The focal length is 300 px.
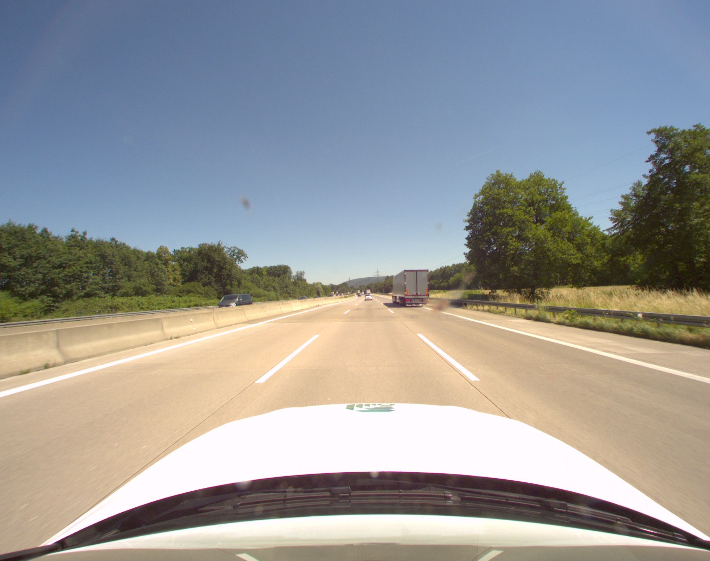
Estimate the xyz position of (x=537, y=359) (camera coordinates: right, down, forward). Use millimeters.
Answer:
(4024, 1723, 6346)

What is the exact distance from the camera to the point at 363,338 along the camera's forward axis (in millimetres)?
10021

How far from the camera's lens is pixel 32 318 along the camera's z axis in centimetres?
2803

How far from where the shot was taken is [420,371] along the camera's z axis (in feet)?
18.4

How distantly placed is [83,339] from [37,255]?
59019 millimetres

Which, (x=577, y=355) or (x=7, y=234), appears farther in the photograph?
(x=7, y=234)

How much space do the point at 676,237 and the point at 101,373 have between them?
32450 mm

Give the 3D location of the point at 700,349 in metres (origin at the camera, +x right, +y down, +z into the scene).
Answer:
(8.55, 1.69, 6.99)

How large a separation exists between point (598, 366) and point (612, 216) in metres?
28.7

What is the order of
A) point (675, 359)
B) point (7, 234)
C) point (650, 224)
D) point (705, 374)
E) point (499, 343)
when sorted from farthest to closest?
point (7, 234), point (650, 224), point (499, 343), point (675, 359), point (705, 374)

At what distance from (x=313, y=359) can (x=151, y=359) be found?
157 inches

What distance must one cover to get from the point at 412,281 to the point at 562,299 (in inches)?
582

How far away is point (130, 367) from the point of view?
22.2ft

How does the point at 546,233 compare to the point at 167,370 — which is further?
the point at 546,233

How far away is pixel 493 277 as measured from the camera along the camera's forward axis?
32.6m

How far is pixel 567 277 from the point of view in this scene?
30.5 meters

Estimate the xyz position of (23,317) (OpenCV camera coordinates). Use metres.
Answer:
(-28.91, 3.23, 27.26)

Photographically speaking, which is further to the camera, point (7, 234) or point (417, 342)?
point (7, 234)

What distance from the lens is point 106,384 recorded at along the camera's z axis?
5456mm

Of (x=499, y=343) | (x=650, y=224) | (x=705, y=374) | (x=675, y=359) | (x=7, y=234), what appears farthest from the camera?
(x=7, y=234)

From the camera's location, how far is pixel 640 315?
9646 mm

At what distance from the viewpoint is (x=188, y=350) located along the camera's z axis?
860 cm

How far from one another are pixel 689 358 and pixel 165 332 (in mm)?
14736
